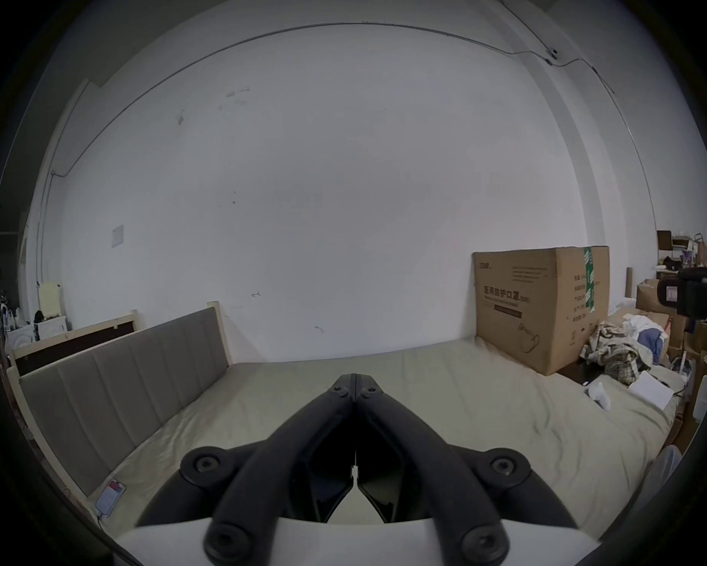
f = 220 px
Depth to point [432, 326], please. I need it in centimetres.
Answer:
116.0
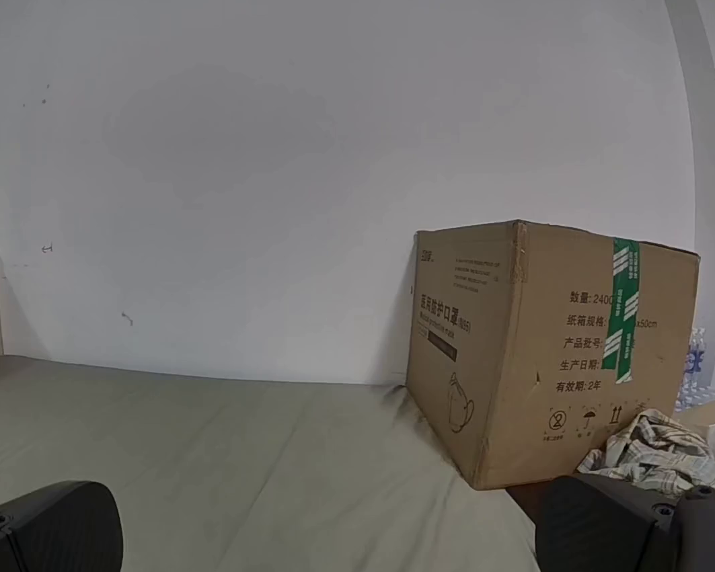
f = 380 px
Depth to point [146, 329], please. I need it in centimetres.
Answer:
111.2
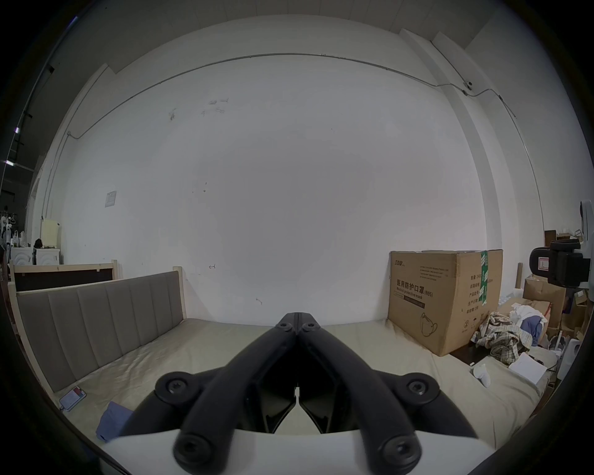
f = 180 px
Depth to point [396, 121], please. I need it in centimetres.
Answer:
119.8
